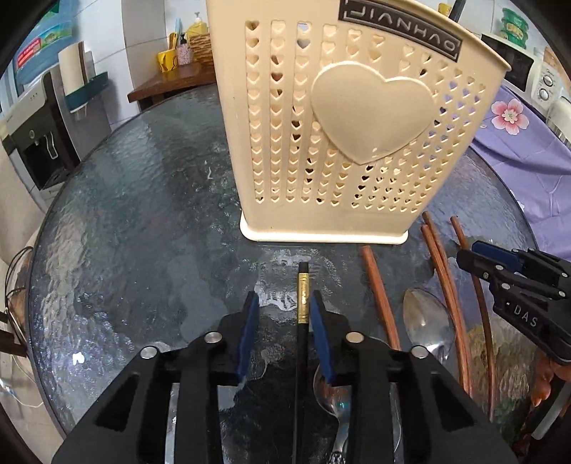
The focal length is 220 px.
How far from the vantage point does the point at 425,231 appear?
0.542 ft

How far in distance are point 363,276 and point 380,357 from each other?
86 millimetres

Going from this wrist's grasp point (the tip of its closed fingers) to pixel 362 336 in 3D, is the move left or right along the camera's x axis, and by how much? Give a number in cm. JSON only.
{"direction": "right", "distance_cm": 3.0}

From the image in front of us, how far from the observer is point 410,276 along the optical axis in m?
0.15

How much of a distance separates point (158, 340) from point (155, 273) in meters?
0.05

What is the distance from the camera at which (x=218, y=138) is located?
24.4cm

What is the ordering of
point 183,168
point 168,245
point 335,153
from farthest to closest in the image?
1. point 183,168
2. point 168,245
3. point 335,153

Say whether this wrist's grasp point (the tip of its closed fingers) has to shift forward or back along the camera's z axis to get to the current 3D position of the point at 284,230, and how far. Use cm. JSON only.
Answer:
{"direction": "forward", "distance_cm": 2.0}

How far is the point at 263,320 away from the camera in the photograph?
126 mm

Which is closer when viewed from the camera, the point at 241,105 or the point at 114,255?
the point at 241,105

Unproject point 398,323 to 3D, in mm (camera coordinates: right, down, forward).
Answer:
(76, 56, 125)

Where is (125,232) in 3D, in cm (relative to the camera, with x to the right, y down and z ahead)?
(-14.2, -0.6, 15.7)

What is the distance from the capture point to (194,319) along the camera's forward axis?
0.402ft

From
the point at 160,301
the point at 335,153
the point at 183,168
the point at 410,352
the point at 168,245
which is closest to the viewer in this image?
the point at 410,352

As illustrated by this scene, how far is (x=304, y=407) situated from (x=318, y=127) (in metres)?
0.14

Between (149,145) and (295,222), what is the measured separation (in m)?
0.25

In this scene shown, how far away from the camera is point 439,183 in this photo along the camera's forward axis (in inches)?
4.23

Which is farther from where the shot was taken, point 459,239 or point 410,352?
point 459,239

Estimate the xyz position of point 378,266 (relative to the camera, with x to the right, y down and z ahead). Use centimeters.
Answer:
(6.8, 2.0, 15.0)

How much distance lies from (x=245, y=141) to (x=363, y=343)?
0.323 ft

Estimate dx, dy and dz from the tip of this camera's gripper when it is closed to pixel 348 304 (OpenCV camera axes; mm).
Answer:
(41, 7, 3)

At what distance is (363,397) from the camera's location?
0.05m

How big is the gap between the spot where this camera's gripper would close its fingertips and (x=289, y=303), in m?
0.006

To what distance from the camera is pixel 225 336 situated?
0.265 feet

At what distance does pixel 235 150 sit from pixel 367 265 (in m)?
0.11

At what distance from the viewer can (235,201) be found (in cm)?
18.1

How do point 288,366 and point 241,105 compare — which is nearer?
point 241,105
